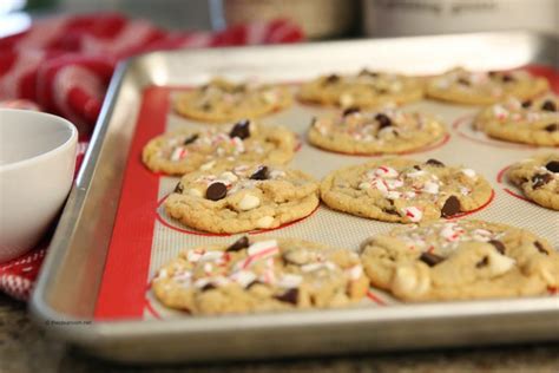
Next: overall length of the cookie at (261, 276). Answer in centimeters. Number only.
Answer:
8.1
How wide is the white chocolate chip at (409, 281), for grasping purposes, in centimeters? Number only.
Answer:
1.1
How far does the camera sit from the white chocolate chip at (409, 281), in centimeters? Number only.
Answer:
43.4
